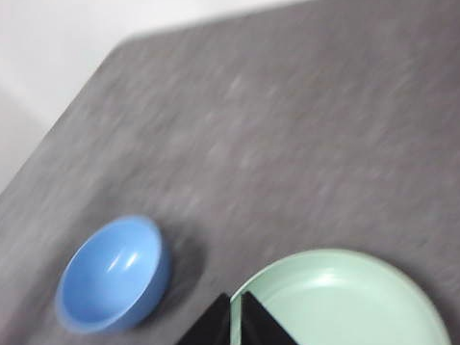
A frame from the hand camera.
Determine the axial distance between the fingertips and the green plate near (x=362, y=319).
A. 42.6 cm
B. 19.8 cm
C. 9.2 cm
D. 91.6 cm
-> B.
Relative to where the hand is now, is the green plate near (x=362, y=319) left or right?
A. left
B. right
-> B.
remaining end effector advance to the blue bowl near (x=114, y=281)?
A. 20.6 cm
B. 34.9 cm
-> B.
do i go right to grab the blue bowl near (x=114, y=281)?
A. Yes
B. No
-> B.
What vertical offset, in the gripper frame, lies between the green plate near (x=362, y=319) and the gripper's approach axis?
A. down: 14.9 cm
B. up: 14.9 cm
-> A.
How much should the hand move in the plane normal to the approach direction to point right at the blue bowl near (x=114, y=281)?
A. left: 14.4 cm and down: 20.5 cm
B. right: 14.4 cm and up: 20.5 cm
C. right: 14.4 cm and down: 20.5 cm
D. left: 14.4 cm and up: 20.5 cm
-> A.
